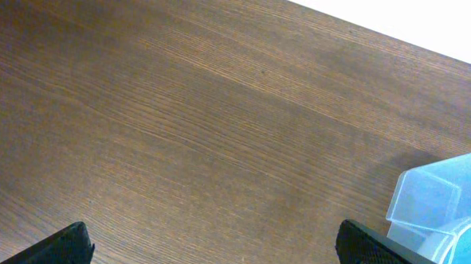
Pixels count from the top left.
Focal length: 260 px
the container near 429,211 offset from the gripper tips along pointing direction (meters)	0.169
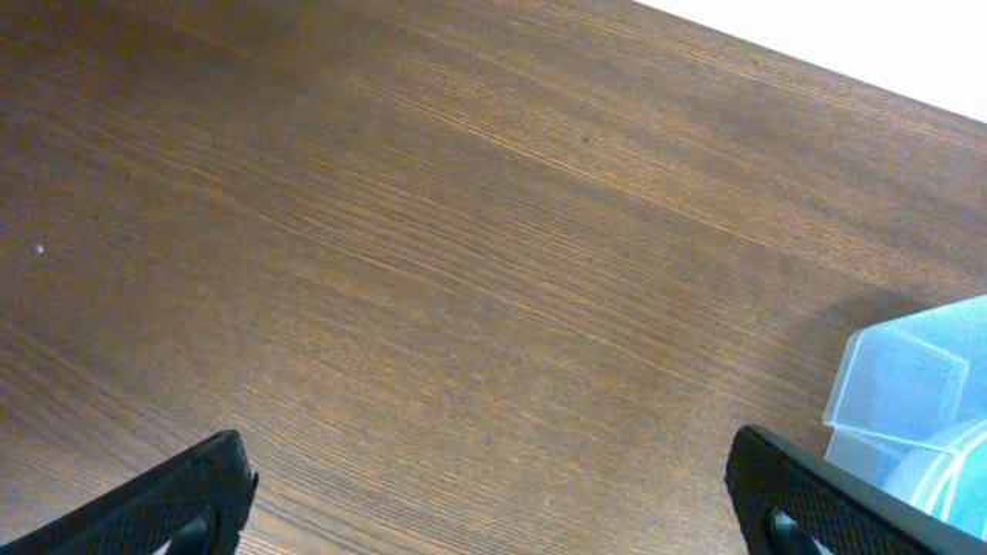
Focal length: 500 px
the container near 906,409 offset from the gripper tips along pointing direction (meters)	0.169
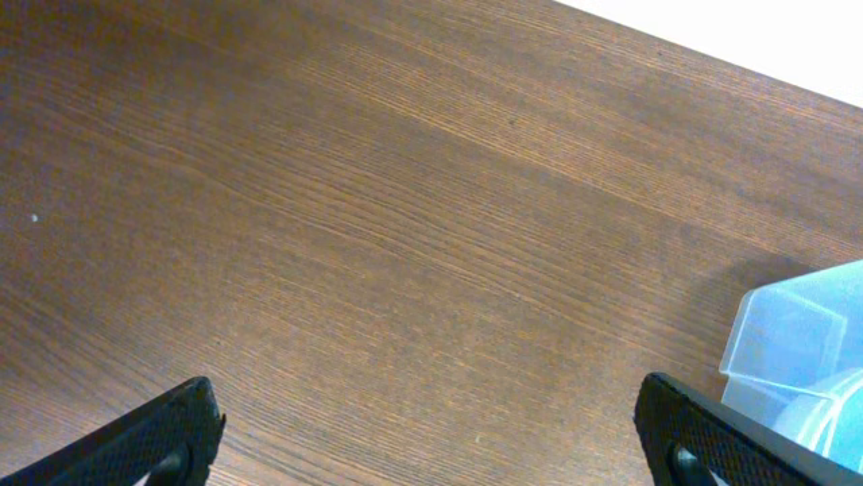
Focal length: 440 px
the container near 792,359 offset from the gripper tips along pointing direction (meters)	0.168
